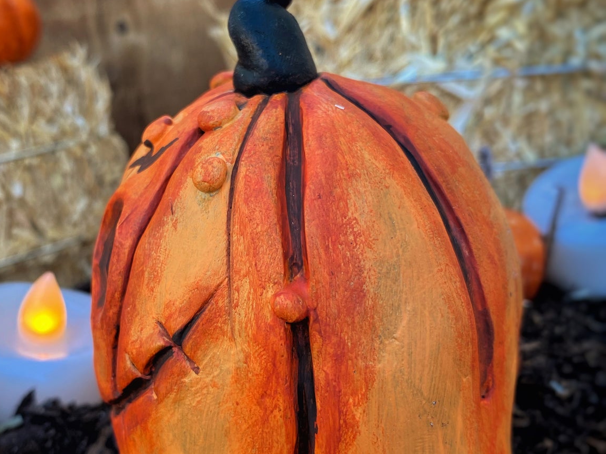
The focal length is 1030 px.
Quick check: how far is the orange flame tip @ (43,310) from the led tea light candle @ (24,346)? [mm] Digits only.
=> 12
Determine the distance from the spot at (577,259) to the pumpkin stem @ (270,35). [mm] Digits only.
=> 162
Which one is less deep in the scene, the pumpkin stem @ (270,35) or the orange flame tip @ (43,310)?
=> pumpkin stem
